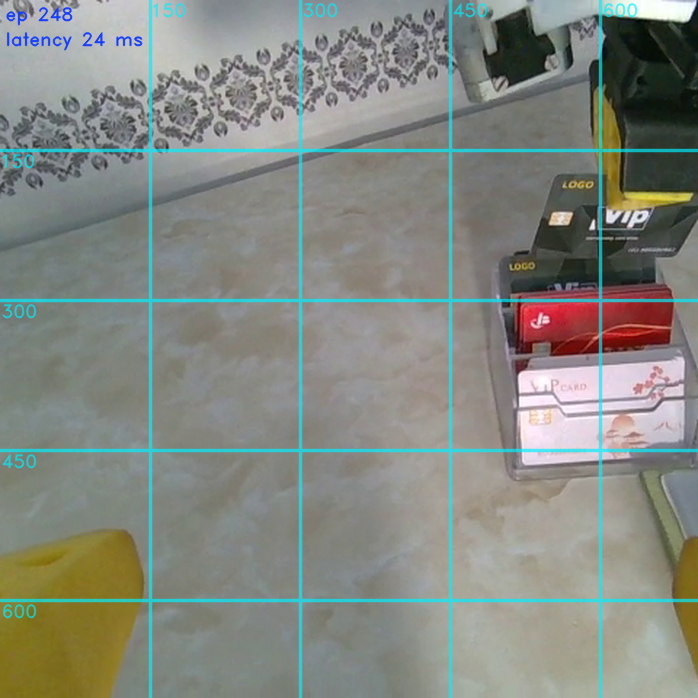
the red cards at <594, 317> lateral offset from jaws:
10.7 cm to the right.
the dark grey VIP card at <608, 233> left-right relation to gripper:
Right.
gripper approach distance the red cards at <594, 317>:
23.5 cm.
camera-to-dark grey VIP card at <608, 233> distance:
31.1 cm.
